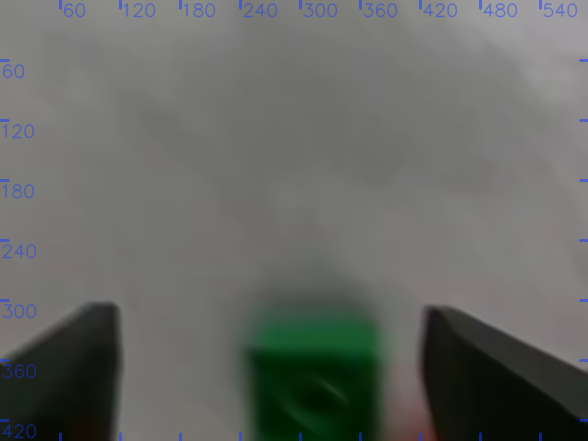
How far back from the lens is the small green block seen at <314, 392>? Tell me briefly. About 168 millimetres.
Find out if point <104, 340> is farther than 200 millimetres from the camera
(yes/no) No
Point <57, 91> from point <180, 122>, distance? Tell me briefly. I get 34 millimetres.
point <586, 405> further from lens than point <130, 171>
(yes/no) No
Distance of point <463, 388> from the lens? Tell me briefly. 96 millimetres.
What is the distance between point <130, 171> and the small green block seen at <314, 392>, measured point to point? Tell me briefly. Just about 72 millimetres.
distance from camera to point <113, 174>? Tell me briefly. That's 181 millimetres.
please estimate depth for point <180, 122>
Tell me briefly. Estimated at 175 millimetres.
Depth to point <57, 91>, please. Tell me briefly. It's about 176 millimetres away.
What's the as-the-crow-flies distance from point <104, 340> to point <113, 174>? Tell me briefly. About 99 millimetres, straight-line.
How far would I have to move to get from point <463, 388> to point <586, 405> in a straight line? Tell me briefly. roughly 21 millimetres
